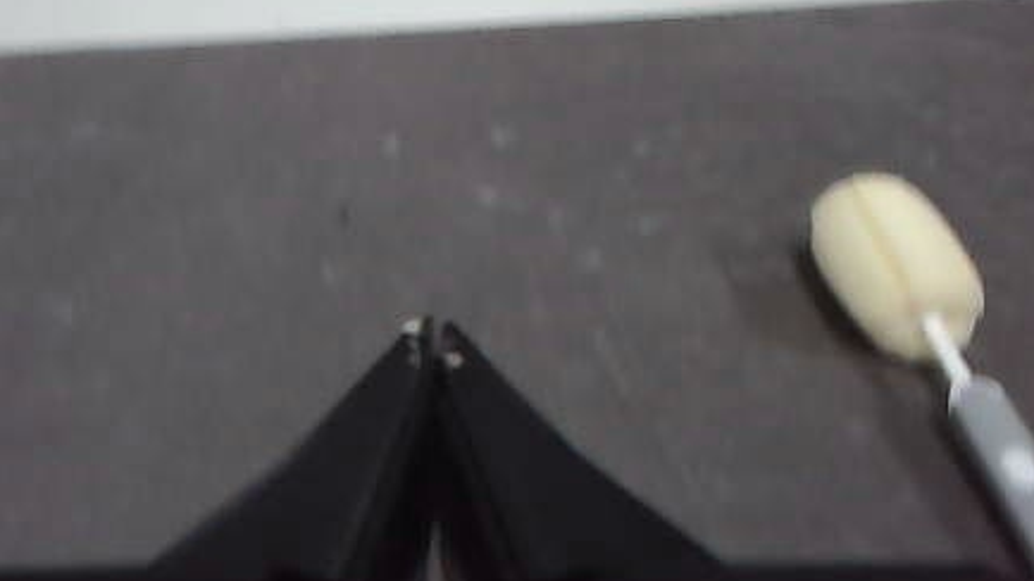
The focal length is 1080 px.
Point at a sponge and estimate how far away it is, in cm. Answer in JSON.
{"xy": [894, 260], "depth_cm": 42.3}
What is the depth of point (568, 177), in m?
0.578
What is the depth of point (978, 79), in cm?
67.6
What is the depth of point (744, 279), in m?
0.488
